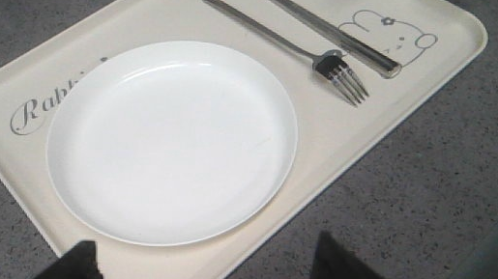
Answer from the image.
> Before I pick it up, is the round white plate wider than 7 centimetres?
Yes
> Tell me the distance from the viewpoint to the fork.
38.2 centimetres
> depth from camera for the round white plate
36.3 centimetres
> Please tell me the depth of the slim shiny silver metal utensil near column 381, row 63 as seen from the camera.
38.8 centimetres
> Calculate the distance from the slim shiny silver metal utensil near column 381, row 63 to the round white plate near column 173, row 140.
18.1 centimetres
